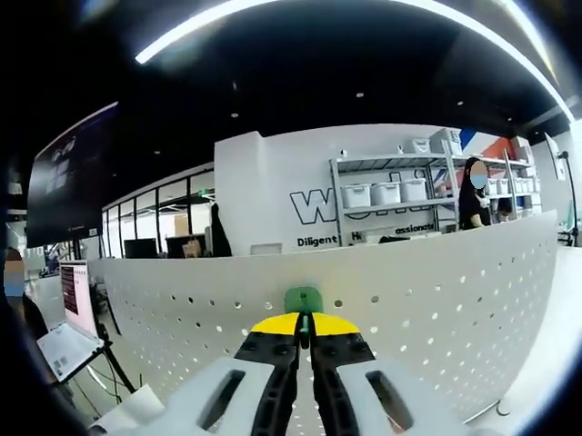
Estimate how far from the lens the small green hook at 303,299 is. Measure in centimeters. Roughly is fine. Don't use digits.
twelve centimetres

By how much does the camera's distance to the spot at pixel 233,212 exceed its distance to the spot at pixel 169,312 in centimeters? Roughly is fine. Don't use digits.
two hundred forty-one centimetres

Verify: the spot at pixel 358,313 has smaller depth from the camera than the spot at pixel 398,201.
yes

Between the white perforated plate at 436,292 and the small green hook at 303,299, what's the distance in centimeters? Roughly is fine. Don't use digits.
ten centimetres

Which is farther from the spot the photo was taken from, the spot at pixel 395,126 or the spot at pixel 341,296?
the spot at pixel 395,126

